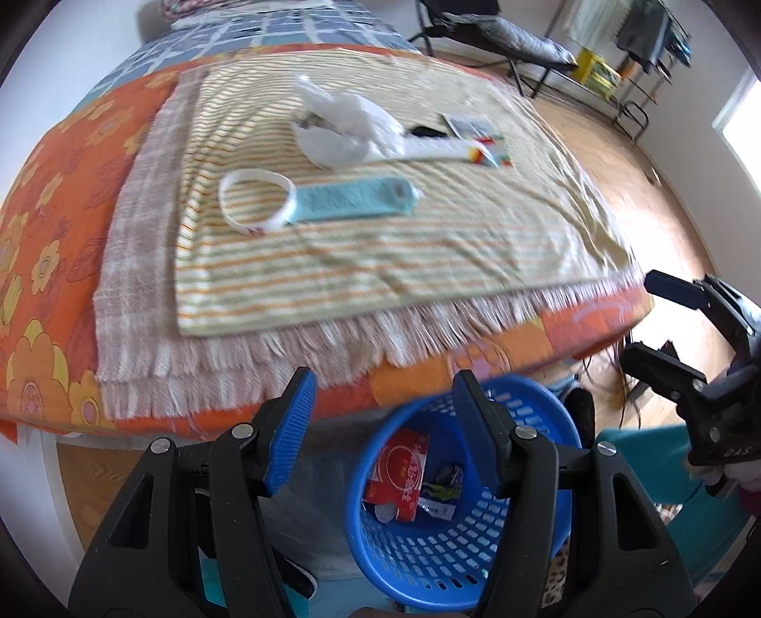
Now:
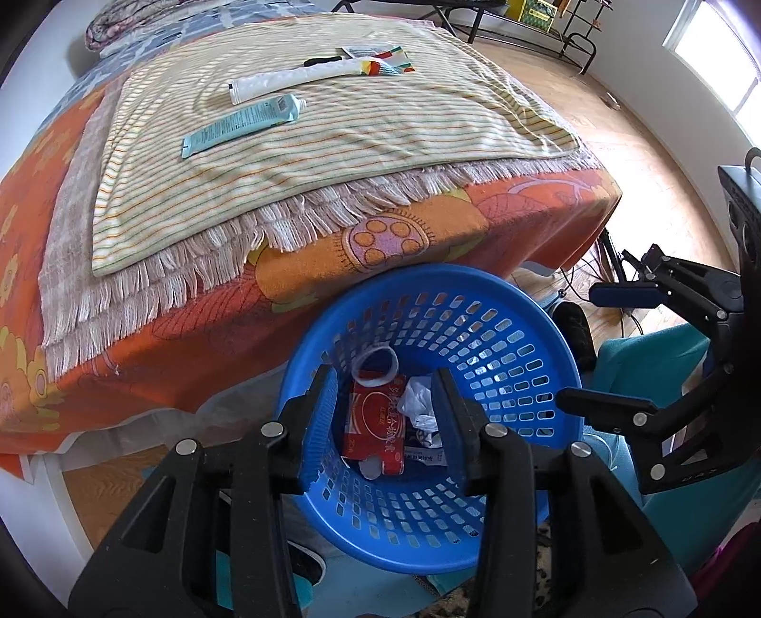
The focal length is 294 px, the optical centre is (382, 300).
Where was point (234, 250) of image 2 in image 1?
[351, 354]
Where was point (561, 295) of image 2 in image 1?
[577, 378]
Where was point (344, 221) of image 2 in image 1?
[449, 343]
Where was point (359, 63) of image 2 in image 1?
[467, 149]
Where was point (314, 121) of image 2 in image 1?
[427, 219]
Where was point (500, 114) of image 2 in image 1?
[576, 229]
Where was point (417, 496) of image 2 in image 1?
[421, 542]
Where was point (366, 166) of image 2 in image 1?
[471, 286]
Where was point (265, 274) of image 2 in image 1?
[379, 384]
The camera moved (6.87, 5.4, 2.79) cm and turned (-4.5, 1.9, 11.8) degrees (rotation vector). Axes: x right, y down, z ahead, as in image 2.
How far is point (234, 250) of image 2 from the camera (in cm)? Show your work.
Match in image 1: (351, 354)
Lens distortion: too large to triangulate
Depth by eye ≈ 16.1 cm
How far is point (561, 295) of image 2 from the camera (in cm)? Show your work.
Match in image 1: (577, 378)
Lens distortion: too large to triangulate
Depth by eye ≈ 55.2 cm
